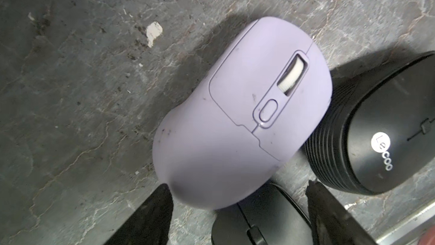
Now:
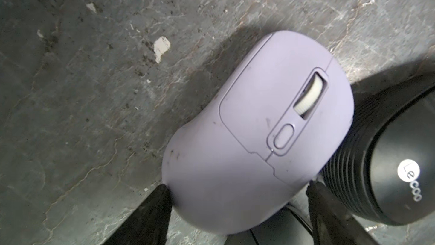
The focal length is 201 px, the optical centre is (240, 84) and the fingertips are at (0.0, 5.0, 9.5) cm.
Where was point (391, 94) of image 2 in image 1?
[366, 77]
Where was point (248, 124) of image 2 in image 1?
[235, 99]
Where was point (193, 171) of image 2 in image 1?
[184, 147]
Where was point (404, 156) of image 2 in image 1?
[377, 129]
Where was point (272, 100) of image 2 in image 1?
[258, 77]
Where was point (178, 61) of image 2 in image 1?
[170, 46]
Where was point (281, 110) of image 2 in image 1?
[266, 87]
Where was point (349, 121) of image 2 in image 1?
[328, 101]
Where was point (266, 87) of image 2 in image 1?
[252, 65]
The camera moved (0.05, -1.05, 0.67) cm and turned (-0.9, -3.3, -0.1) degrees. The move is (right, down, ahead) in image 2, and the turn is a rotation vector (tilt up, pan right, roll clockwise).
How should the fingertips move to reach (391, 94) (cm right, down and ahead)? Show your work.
In image 1: (366, 77)
Lens distortion: small
Corrected for the turn = (366, 77) rotated by (0.9, 3.3, 0.1) degrees = (383, 74)
Shift in y = 74 - 94 = -20 px
Pixels from centre = 74 - 84 = -10 px
Depth = (focal length · move down - pixels from centre · move ahead) / shift = (201 · (-1.05) - (-10) · 0.67) / (-20) = (-211.05 - (-6.7)) / (-20) = -204.35 / (-20) = 10.2 cm
Right of the camera = (x - centre x) · depth / focal length = (391 - 240) · 10.2 / 201 = 7.7 cm
Down from the camera = (y - centre y) · depth / focal length = (94 - 84) · 10.2 / 201 = 0.5 cm
From the fingertips = (right, down, depth) - fingertips = (7.7, 0.5, 10.2) - (0.0, 5.0, 9.5) = (7.7, -4.5, 0.7) cm
Is that point where the fingertips would close? no
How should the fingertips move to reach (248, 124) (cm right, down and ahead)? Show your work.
In image 1: (235, 99)
Lens distortion: small
Corrected for the turn = (235, 99) rotated by (0.9, 3.3, 0.1) degrees = (247, 96)
Shift in y = 96 - 124 = -28 px
Pixels from centre = 96 - 84 = 12 px
Depth = (focal length · move down - pixels from centre · move ahead) / shift = (201 · (-1.05) - 12 · 0.67) / (-28) = (-211.05 - 8.04) / (-28) = -219.09 / (-28) = 7.8 cm
Right of the camera = (x - centre x) · depth / focal length = (248 - 240) · 7.8 / 201 = 0.3 cm
Down from the camera = (y - centre y) · depth / focal length = (124 - 84) · 7.8 / 201 = 1.6 cm
From the fingertips = (right, down, depth) - fingertips = (0.3, 1.6, 7.8) - (0.0, 5.0, 9.5) = (0.3, -3.4, -1.7) cm
Is that point where the fingertips would close? no
